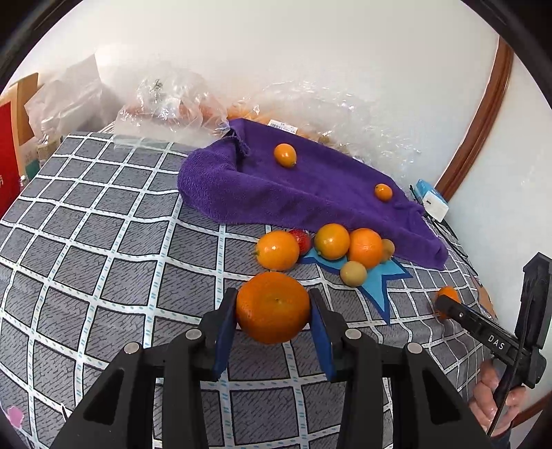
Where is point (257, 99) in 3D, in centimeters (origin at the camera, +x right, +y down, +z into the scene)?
(-3.0, -28.3, 36.1)

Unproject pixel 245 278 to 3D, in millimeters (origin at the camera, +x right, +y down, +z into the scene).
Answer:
(-20, 28, 152)

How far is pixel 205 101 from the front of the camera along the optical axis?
284 mm

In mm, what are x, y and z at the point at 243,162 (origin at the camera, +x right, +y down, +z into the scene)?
(-37, -97, 254)

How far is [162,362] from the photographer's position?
0.204 ft

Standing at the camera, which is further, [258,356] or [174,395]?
[258,356]

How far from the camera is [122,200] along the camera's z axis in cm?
15.5

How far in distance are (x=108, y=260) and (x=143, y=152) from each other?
15.6 centimetres

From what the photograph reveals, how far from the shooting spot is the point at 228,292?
11.1cm

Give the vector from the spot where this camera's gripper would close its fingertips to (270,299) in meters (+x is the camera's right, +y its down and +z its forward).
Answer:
(-0.001, -0.006, -0.032)

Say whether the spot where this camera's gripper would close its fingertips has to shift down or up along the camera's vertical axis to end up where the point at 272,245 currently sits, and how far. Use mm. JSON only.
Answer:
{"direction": "up", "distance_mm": 31}

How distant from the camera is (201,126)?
262 mm

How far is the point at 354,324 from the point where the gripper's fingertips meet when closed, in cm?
7.6

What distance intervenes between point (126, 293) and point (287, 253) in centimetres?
11.7

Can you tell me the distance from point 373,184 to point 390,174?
0.152 metres

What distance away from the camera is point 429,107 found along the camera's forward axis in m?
0.406

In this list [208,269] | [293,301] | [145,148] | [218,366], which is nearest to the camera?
[218,366]

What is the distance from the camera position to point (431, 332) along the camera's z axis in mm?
170

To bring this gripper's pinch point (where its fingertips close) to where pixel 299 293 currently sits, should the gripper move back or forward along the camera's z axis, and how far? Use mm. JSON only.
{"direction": "back", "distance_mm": 25}

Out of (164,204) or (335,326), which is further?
(164,204)

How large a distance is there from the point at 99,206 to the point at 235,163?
0.480ft

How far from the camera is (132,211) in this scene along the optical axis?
15.2 cm

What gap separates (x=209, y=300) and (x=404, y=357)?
0.114 m

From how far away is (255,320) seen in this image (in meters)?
0.095

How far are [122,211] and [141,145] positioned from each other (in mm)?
117

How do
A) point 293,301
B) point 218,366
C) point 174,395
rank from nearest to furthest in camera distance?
point 174,395
point 218,366
point 293,301
